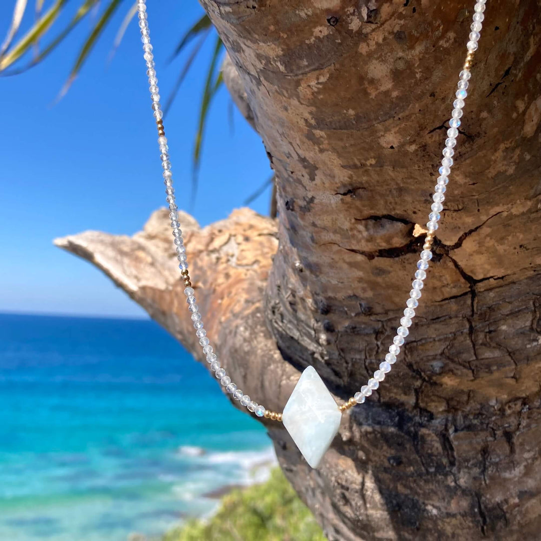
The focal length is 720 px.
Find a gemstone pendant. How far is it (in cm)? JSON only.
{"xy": [312, 417], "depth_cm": 19.8}
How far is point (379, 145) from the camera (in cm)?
15.9
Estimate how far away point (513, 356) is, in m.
0.18
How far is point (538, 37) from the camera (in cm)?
15.1
